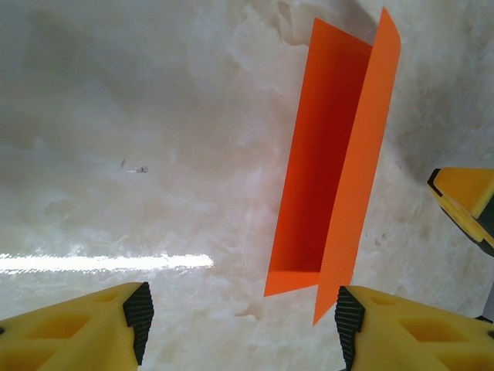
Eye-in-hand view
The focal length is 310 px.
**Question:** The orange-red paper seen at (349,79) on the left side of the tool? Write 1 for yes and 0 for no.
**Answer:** 0

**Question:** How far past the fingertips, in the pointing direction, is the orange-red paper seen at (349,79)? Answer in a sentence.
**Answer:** Looking down the gripper's axis, the fingertips are behind the orange-red paper seen at (349,79) by 0.160 meters.

